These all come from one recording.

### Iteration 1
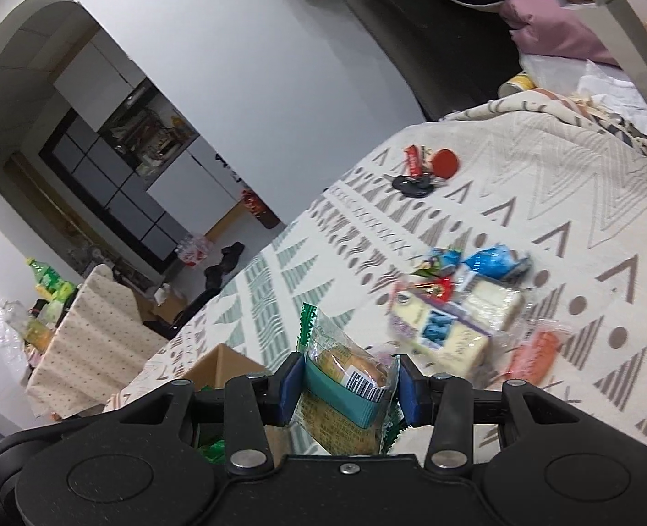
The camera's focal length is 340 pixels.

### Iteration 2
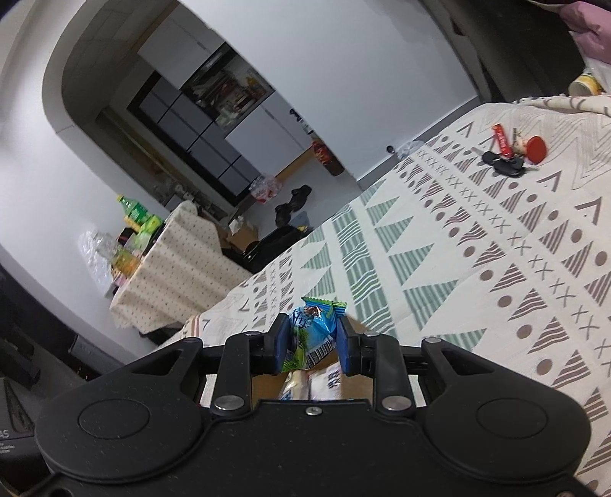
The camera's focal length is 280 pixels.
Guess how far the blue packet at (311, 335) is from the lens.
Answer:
About 0.132 metres
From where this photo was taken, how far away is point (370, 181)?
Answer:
About 1.493 metres
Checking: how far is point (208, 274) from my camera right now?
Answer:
About 0.998 metres
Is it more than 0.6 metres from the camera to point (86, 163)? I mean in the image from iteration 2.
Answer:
Yes
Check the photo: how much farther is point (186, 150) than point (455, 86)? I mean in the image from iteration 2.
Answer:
About 1.699 metres
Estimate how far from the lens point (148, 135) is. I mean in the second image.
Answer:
About 2.718 metres
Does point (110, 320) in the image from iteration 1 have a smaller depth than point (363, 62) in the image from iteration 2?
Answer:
Yes
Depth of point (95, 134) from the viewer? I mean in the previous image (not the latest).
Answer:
About 2.468 metres
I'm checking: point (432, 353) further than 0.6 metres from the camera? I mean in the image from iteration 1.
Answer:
No
